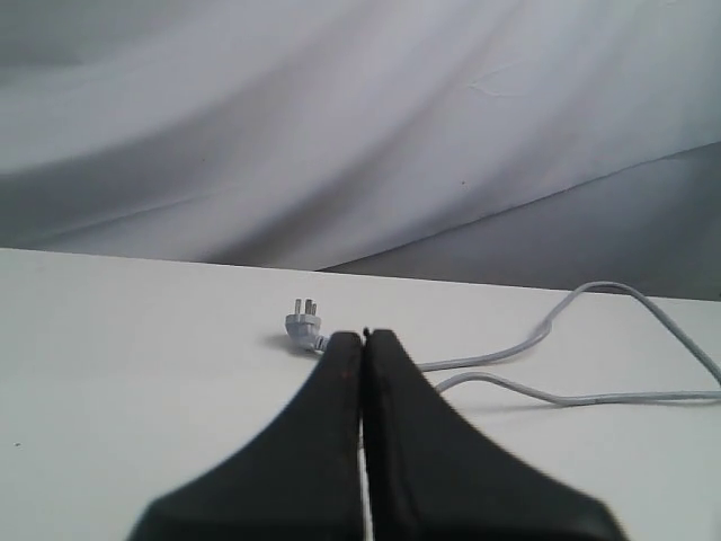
Q1. Give the lateral move that would center the gripper on the plug. Give it in inches. Answer in JSON. Count right as positive.
A1. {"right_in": -2.2}

Q2. what's the forward distance to the plug from the fingertips along the gripper's axis
Give it in inches. Answer in JSON.
A2. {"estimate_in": 14.5}

